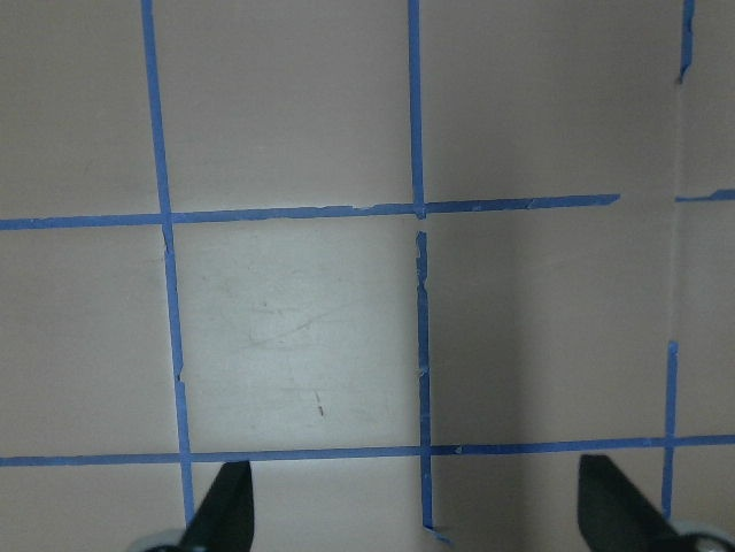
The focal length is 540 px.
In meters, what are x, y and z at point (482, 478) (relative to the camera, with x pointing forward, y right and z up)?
(0.537, 0.106, -0.203)

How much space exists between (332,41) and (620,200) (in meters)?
0.298

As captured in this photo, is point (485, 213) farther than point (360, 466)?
No

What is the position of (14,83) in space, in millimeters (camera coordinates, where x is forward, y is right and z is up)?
(483, -328, 173)

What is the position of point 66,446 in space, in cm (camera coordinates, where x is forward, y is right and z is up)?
(53.7, -31.2, -17.2)

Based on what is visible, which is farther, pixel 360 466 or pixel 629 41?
pixel 360 466

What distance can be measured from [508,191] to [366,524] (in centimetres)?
36.0

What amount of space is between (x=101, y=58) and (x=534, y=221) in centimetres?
41.8

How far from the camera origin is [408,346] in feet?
1.697

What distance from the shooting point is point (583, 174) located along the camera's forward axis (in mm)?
490

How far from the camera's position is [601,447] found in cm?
53.0

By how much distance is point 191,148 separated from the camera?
1.609 ft

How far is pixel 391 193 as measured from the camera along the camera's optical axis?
0.495 meters

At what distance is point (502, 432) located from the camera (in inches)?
20.85

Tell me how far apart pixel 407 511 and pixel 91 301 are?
0.373 meters

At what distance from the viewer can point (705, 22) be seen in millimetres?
467

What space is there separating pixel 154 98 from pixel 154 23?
0.064m

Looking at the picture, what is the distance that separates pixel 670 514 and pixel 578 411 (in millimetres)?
149

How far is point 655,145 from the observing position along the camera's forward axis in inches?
19.08

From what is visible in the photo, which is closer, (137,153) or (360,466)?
(137,153)

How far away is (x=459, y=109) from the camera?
0.482 m
